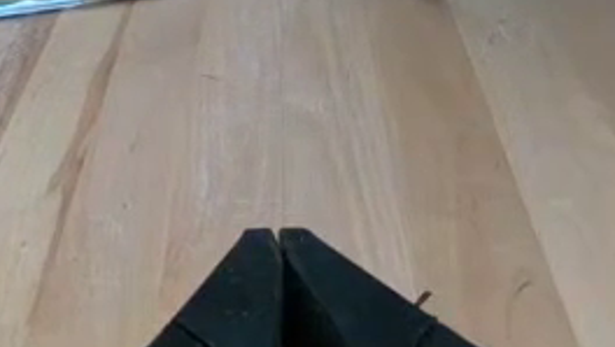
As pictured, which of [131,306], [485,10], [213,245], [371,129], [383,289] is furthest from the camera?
[485,10]

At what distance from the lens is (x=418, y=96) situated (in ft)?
1.211

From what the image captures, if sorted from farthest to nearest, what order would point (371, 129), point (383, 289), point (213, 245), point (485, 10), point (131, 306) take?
point (485, 10)
point (371, 129)
point (213, 245)
point (131, 306)
point (383, 289)

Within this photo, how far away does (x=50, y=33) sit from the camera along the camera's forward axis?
0.439m

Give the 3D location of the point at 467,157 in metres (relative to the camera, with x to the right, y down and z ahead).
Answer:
(0.066, -0.008, 0.333)

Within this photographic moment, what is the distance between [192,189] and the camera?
324 millimetres

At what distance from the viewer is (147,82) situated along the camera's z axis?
0.391 meters

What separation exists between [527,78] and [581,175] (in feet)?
0.237

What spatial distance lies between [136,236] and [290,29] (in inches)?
6.82

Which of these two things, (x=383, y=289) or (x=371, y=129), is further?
(x=371, y=129)

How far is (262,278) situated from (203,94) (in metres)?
0.300

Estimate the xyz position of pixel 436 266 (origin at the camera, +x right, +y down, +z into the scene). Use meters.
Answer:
(0.046, 0.034, 0.286)

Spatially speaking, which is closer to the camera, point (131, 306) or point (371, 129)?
point (131, 306)

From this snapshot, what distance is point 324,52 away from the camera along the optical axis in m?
0.403

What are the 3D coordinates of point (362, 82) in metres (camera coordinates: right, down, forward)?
(0.026, -0.046, 0.380)

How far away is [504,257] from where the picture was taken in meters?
0.288

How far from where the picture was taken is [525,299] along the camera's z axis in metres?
0.274

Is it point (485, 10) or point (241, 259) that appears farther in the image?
point (485, 10)

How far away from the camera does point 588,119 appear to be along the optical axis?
1.143ft

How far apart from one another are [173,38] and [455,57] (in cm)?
15.5

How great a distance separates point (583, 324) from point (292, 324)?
201 millimetres

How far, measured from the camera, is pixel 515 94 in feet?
1.202

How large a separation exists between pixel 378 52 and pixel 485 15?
2.64 inches
